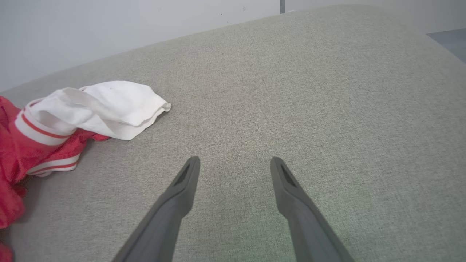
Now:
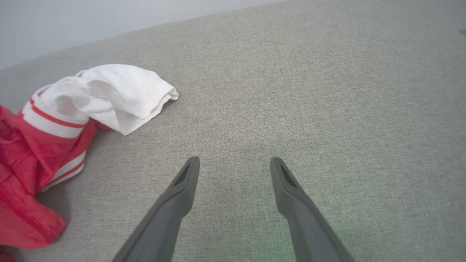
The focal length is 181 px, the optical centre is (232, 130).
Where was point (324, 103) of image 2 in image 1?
[301, 105]
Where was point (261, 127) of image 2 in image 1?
[246, 129]
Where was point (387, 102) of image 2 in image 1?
[357, 100]
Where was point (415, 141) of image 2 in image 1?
[383, 133]
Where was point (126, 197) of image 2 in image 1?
[125, 198]
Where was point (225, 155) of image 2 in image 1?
[214, 155]
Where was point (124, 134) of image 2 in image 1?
[122, 142]
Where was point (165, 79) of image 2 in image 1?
[158, 91]
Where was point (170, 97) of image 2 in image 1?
[164, 110]
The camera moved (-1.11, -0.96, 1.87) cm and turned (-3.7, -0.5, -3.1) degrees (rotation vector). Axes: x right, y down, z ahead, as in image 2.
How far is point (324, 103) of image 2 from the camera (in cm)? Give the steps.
Match in image 1: (301, 105)
Lens distortion: small
With the camera's turn undone = (301, 105) rotated by (3.7, 0.5, 3.1) degrees = (305, 97)
Disparity in x = 305 − 324 = -19 px
Pixels from centre = 305 − 232 = 73 px
Depth = (focal length × move right − pixels from centre × move ahead) / disparity = (181 × (-1.11) − 73 × 1.87) / (-19) = (-200.91 − 136.51) / (-19) = -337.42 / (-19) = 17.8 cm
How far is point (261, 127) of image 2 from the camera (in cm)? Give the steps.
Match in image 1: (246, 129)
Lens distortion: small
With the camera's turn undone = (246, 129) rotated by (3.7, 0.5, 3.1) degrees = (248, 118)
Disparity in x = 248 − 261 = -13 px
Pixels from centre = 248 − 232 = 16 px
Depth = (focal length × move right − pixels from centre × move ahead) / disparity = (181 × (-1.11) − 16 × 1.87) / (-13) = (-200.91 − 29.92) / (-13) = -230.83 / (-13) = 17.8 cm
